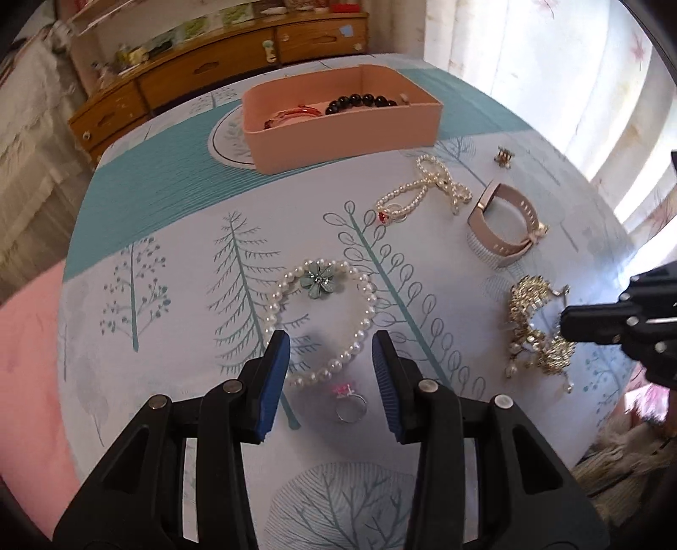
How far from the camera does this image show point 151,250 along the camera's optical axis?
18.3 cm

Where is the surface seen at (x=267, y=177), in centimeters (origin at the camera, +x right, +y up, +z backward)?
(-5.6, 7.6, -21.1)

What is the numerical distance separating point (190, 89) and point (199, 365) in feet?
3.019

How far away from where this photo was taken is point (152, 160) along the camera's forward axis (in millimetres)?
257

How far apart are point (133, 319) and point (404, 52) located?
0.992 m

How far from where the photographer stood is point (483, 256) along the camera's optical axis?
16.2 centimetres

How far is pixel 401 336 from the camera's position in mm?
140

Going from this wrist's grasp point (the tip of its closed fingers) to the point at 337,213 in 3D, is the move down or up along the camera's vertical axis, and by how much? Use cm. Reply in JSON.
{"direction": "up", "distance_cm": 7.3}

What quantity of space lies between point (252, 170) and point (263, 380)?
19.5 cm

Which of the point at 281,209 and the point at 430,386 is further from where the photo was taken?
the point at 281,209

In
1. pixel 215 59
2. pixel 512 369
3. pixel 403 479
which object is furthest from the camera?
pixel 215 59

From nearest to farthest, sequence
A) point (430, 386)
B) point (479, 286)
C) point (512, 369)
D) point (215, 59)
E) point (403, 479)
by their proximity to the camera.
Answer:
point (430, 386) → point (403, 479) → point (512, 369) → point (479, 286) → point (215, 59)

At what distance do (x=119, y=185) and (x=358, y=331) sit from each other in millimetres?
336

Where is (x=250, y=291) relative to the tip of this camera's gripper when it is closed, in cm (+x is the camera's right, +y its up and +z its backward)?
(-5.1, 1.9, -2.9)

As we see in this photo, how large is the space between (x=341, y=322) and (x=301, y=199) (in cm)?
10.1

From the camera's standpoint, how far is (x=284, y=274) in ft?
0.520

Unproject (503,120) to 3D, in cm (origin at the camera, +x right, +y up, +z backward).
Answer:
(23.8, 20.3, -26.2)

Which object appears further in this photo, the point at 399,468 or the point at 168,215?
the point at 168,215

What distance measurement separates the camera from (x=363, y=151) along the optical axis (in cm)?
21.6

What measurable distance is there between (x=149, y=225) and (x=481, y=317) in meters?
0.280

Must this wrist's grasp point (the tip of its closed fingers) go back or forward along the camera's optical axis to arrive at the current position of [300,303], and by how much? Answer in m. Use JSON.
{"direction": "forward", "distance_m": 0.023}

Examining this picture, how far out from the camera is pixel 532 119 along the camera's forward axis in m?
0.336

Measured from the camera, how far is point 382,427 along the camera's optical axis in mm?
116

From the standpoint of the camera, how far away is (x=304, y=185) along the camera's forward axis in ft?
0.666

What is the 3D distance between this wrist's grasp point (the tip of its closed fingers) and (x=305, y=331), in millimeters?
21

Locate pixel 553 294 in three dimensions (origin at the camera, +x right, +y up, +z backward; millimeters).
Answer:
(165, -21, -142)

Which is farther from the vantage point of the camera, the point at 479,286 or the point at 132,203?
the point at 132,203
